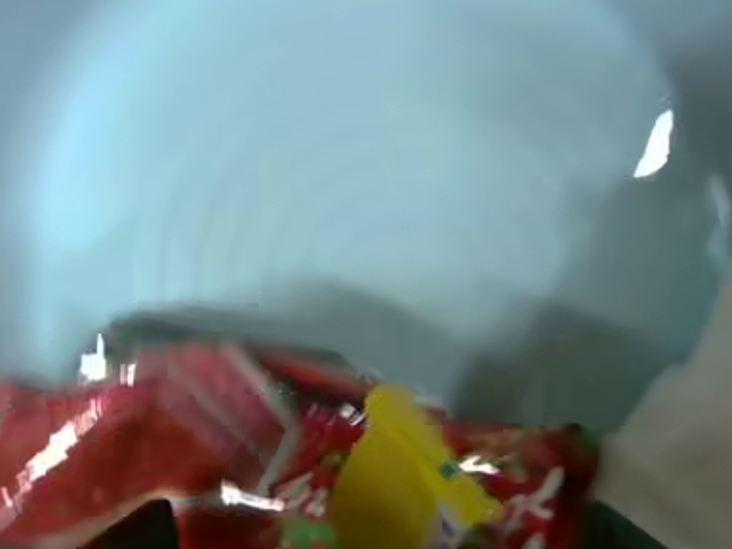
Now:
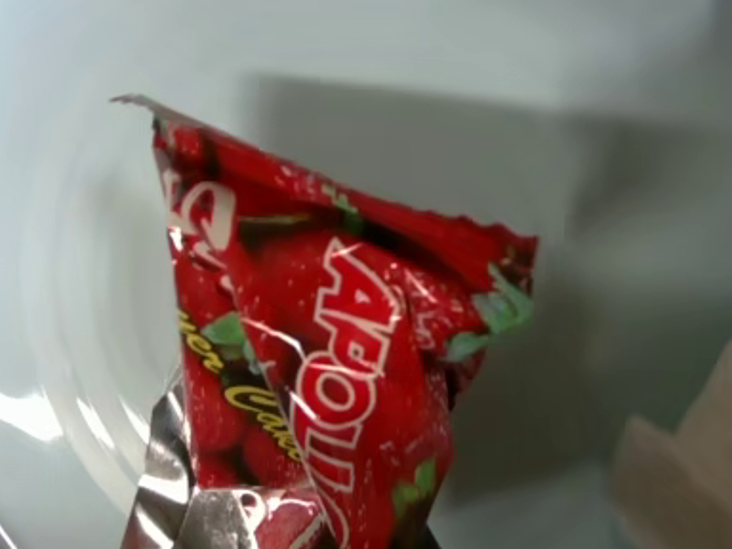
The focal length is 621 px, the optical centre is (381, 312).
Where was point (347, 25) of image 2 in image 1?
[430, 112]
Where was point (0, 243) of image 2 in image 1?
[129, 218]
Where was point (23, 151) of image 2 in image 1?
[165, 151]
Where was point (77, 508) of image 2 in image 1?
hidden
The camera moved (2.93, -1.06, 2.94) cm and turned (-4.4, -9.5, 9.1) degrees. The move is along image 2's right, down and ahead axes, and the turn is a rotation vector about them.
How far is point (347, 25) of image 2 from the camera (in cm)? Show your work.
Same point in image 1: (430, 112)
Lens distortion: small
Corrected for the turn = (430, 112) rotated by (4.4, 9.5, -9.1) degrees = (500, 39)
Parallax in x = 500 - 347 = 153 px
Pixels from centre = 500 - 381 = 119 px
Depth = (focal length × move right - pixels from centre × move ahead) / parallax = (621 × 2.93 - 119 × 2.94) / 153 = (1819.53 - 349.86) / 153 = 1469.67 / 153 = 9.6 cm
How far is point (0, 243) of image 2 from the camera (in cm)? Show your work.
Same point in image 1: (129, 218)
Lens distortion: small
Corrected for the turn = (129, 218) rotated by (4.4, 9.5, -9.1) degrees = (225, 207)
Parallax in x = 225 - 0 = 225 px
Pixels from centre = 225 - 381 = -156 px
Depth = (focal length × move right - pixels from centre × move ahead) / parallax = (621 × 2.93 - (-156) × 2.94) / 225 = (1819.53 - (-458.64)) / 225 = 2278.17 / 225 = 10.1 cm
